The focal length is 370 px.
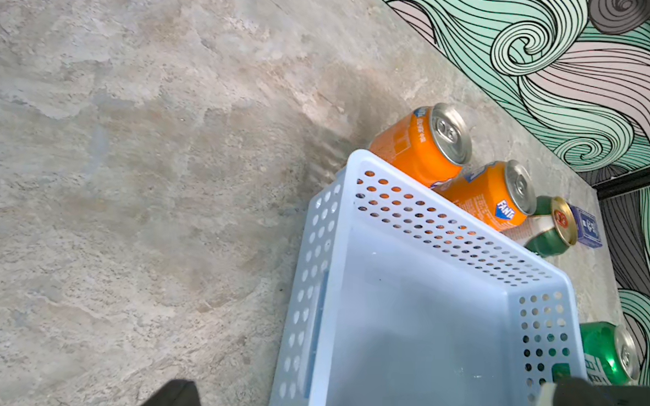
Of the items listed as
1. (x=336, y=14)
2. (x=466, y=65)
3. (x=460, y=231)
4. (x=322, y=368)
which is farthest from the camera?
(x=466, y=65)

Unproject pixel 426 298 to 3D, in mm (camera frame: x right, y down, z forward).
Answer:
(108, 94, 380)

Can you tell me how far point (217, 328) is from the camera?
0.268m

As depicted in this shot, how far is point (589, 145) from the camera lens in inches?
28.92

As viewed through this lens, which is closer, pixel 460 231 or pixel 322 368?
pixel 322 368

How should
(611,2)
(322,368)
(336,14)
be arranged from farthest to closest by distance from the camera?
(611,2), (336,14), (322,368)

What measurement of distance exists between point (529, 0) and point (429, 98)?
0.214 m

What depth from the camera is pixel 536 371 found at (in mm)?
404

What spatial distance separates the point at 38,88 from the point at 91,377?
166 millimetres

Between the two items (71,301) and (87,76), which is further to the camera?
(87,76)

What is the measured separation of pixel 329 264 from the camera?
0.775ft

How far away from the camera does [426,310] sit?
0.376 m

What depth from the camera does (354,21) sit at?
1.503 ft

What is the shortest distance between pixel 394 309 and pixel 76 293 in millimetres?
243

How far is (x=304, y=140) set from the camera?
1.172ft

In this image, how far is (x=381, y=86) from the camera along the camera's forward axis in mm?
449

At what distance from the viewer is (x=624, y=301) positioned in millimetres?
739

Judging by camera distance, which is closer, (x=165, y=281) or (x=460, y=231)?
(x=165, y=281)

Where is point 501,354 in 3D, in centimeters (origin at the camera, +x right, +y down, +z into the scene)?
(21.2, 17.0, 42.4)

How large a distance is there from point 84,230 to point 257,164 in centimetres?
12.4

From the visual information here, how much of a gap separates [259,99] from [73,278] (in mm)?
186

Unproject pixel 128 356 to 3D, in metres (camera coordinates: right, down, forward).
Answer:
(-0.112, 0.084, 0.238)

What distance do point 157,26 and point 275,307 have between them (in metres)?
0.227
